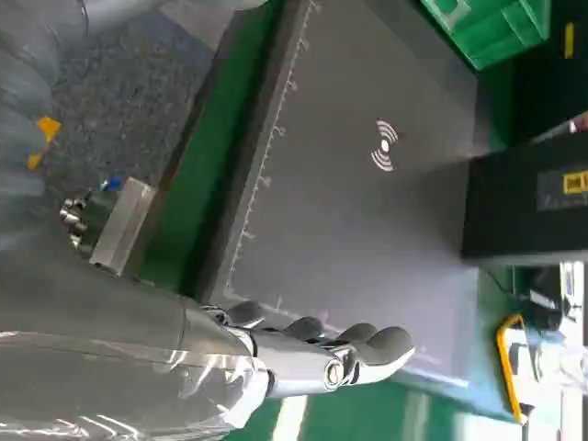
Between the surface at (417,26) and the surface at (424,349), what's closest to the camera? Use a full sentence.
Of the surface at (417,26) and the surface at (424,349), the shallower in depth is the surface at (424,349).

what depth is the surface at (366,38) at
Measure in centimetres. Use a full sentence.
The estimated depth of the surface at (366,38) from the camera is 45.0 centimeters.

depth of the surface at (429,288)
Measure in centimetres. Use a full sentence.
Relative to the camera, the surface at (429,288) sits at a depth of 46.0 centimeters.

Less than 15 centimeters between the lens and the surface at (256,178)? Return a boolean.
False

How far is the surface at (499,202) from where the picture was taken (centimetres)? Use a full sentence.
The distance between the lens and the surface at (499,202) is 50.5 centimeters.

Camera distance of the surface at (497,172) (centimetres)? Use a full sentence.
The range from the camera to the surface at (497,172) is 52.6 centimeters.

